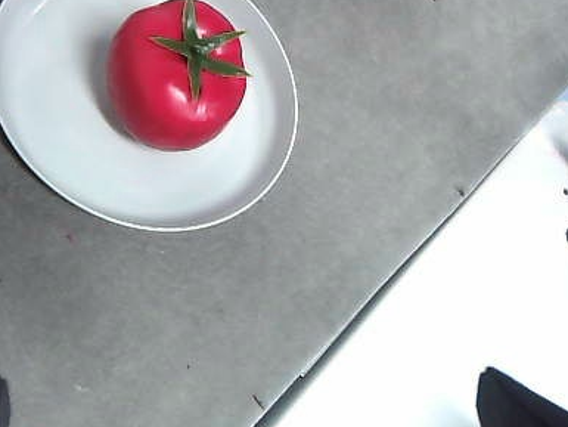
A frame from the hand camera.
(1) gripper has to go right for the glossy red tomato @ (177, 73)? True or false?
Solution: False
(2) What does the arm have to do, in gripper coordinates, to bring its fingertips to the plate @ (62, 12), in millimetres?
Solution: left: 111, up: 51, forward: 317
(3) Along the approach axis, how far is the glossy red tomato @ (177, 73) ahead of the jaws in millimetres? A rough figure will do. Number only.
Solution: 262
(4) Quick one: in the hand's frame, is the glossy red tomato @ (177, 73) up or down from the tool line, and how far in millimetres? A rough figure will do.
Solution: up: 23
